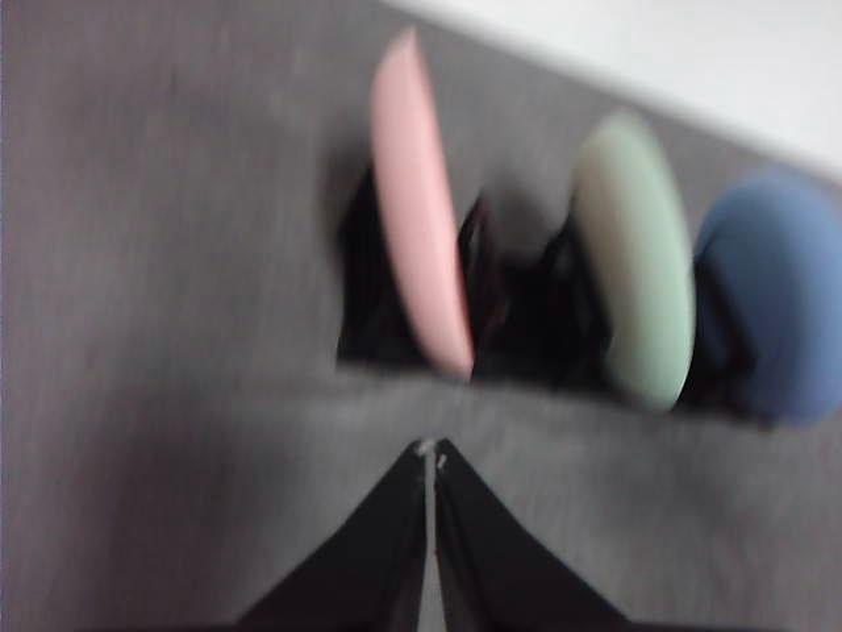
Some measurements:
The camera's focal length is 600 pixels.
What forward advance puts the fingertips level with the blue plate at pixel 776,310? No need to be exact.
11 in.
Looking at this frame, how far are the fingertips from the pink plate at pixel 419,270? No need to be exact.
Distance is 7 in.
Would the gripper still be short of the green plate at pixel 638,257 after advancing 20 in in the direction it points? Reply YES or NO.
NO
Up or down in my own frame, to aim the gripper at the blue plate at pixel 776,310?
The gripper should go down.
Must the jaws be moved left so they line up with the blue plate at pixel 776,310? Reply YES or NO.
NO
